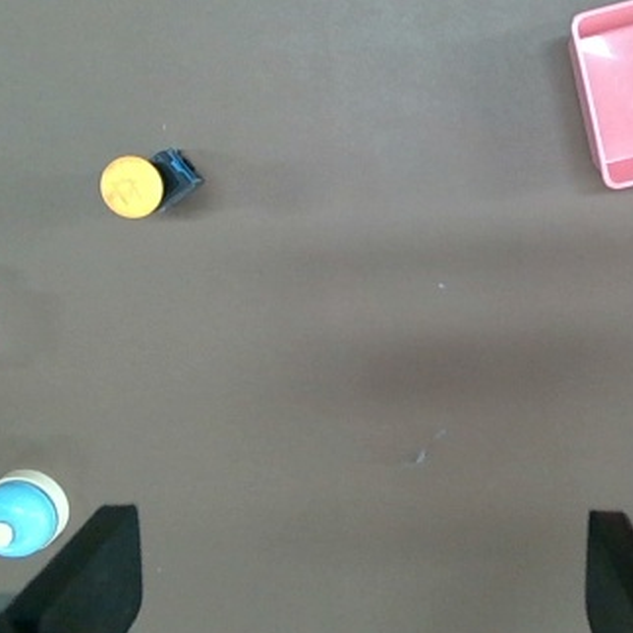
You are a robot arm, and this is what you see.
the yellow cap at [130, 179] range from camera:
473 mm
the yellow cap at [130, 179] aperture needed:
38 mm
